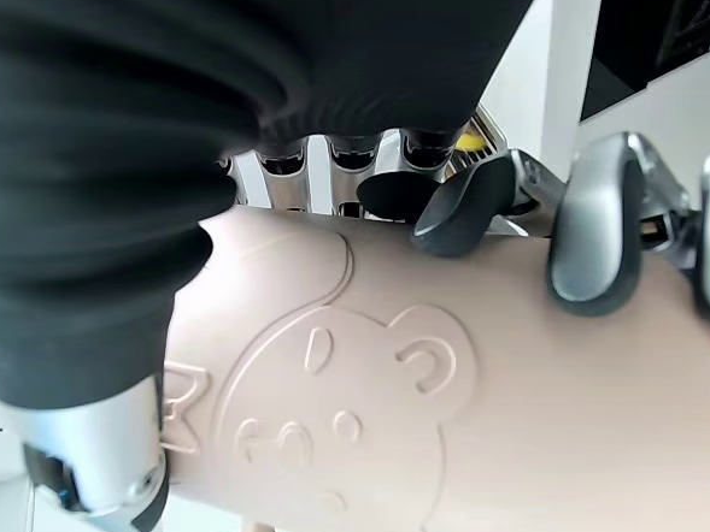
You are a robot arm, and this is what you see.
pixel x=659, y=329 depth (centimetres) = 8
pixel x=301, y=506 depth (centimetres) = 8
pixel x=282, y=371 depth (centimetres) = 8
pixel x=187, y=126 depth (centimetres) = 5
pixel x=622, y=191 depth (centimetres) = 8
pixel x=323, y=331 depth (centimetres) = 8
